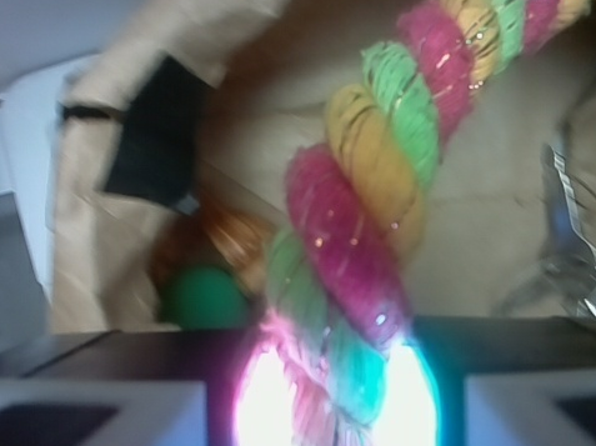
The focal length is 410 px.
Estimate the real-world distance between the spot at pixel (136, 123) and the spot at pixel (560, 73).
roughly 18.6 cm
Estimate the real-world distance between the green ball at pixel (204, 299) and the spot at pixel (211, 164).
roughly 6.4 cm
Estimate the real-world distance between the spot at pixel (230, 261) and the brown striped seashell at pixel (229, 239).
roughly 1.0 cm
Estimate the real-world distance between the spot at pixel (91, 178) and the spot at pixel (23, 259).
roughly 15.5 cm
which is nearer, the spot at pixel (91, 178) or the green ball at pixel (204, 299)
I'd say the spot at pixel (91, 178).
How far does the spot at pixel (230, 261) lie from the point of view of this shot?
The camera is 17.6 cm from the spot at pixel (230, 261).
